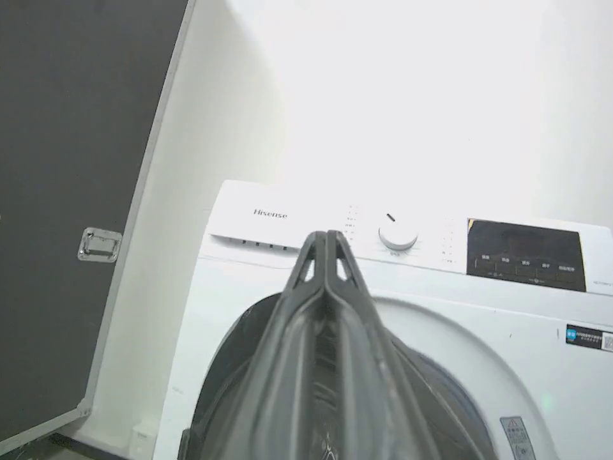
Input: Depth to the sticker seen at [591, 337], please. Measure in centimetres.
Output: 35.6
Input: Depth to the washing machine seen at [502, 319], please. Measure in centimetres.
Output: 38.1
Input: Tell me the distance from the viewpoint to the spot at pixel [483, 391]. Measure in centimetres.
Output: 39.2
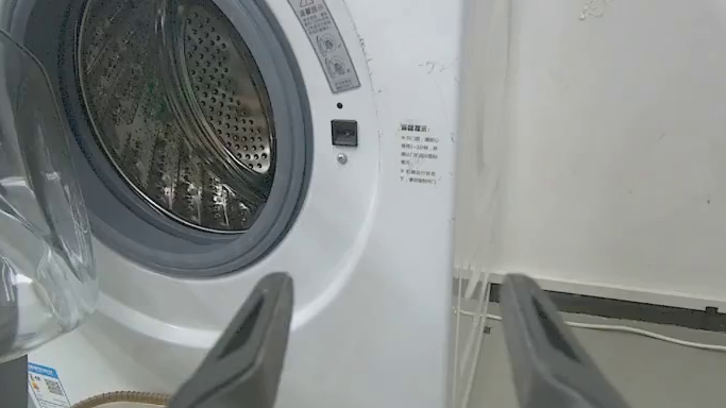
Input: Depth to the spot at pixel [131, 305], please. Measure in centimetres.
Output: 61.0
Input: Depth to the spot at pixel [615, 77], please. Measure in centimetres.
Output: 81.7
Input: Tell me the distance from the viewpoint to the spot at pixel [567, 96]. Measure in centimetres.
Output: 84.9
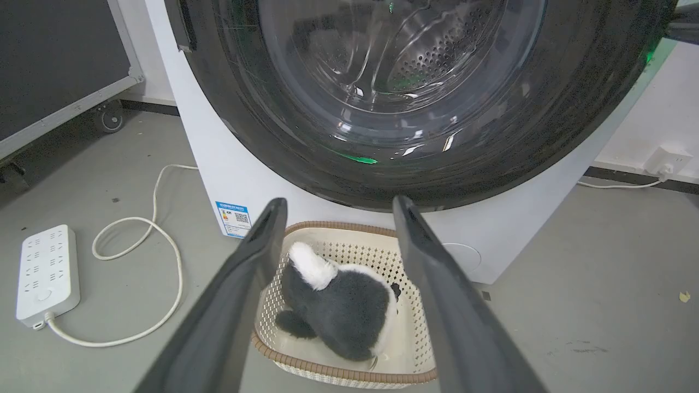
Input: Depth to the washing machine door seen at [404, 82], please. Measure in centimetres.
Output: 36.9
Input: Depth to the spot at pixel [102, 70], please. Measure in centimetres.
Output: 84.9
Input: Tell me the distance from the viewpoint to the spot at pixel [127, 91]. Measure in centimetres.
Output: 103.7
